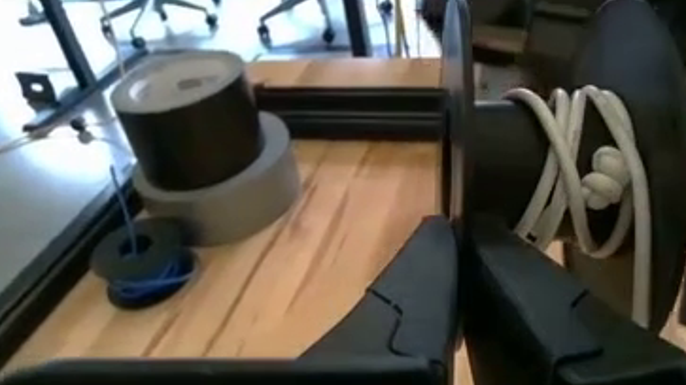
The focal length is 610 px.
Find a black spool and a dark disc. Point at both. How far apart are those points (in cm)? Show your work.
Black spool: at (182, 99), depth ≈ 45.7 cm
Dark disc: at (454, 165), depth ≈ 11.5 cm
Gap across the image ≈ 17.0 cm
Depth gap = 45.7 − 11.5 = 34.2 cm
Straight-line distance = √(gap across the image² + depth gap²) = √(17.0² + 34.2²) = 38.2 cm
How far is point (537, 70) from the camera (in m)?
0.24
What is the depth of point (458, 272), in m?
0.09
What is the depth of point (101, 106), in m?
2.81
